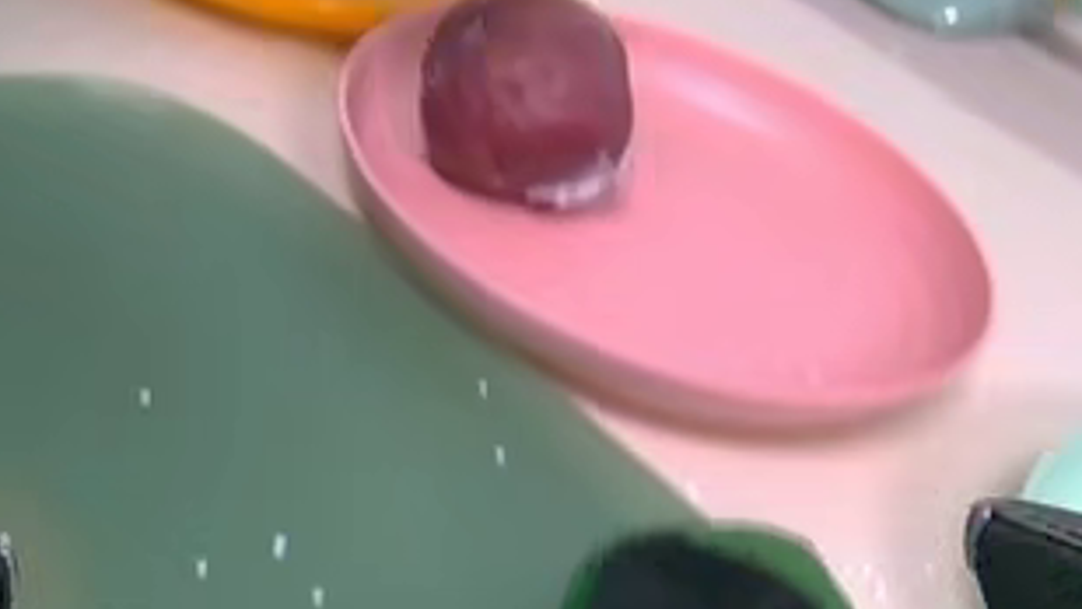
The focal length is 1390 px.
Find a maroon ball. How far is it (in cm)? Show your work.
Pixel: (526, 71)
Edges: (421, 96), (632, 96)
Size in the image = 632 − 421 = 211 px
Physical size ≈ 5.7 cm
Depth = focal length × physical size / size in the image = 1390 × 5.7 / 211 = 37.5 cm
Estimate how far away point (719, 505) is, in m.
0.325
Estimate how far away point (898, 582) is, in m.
0.319
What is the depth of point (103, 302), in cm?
31.8
